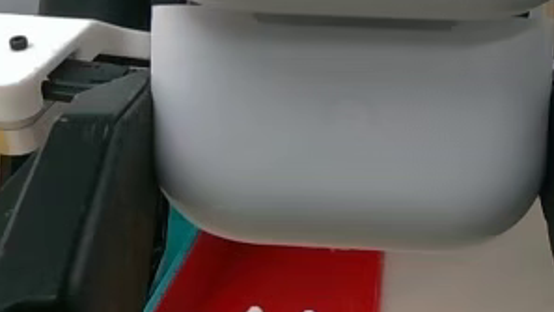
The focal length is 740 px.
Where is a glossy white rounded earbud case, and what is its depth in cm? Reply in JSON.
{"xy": [349, 27], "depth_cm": 8.7}
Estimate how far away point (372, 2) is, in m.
0.080
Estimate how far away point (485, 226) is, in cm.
8.7
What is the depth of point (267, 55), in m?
0.087
